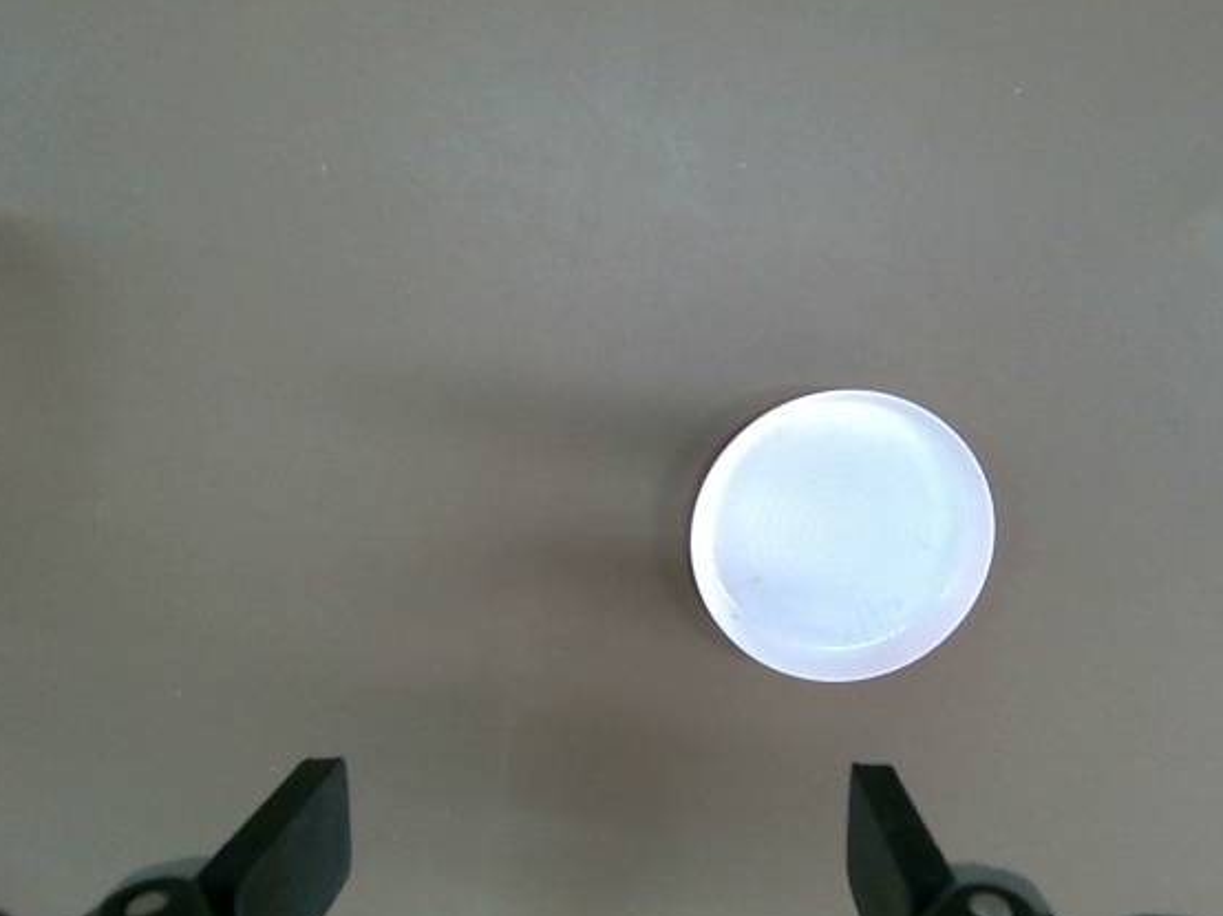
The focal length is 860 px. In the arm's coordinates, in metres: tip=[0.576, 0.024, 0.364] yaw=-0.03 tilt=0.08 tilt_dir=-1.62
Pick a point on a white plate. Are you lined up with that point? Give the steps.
White plate: at (842, 515)
Going straight down, the gripper lands at: (641, 453)
Gap right in the picture ≈ 0.125 m
Gap up in the picture ≈ -0.039 m
Picture right, in the arm's axes = (cos(yaw), sin(yaw)) = (cos(-0.03), sin(-0.03)) = (1.000, -0.030)
Picture up, in the arm's axes = (-sin(yaw), cos(yaw)) = (0.030, 1.000)
Move = gap right × picture right + gap up × picture up = 0.125 × (1.000, -0.030) + (-0.039) × (0.030, 1.000) = (0.124, -0.043) m
Target = tip + move = (0.576, 0.024) + (0.124, -0.043) = (0.700, -0.019) m
Distance to move = √(0.124² + (-0.043)²) = 0.131 m
Lined up (within 0.02 m)? 0.131 ≥ 0.02, so no
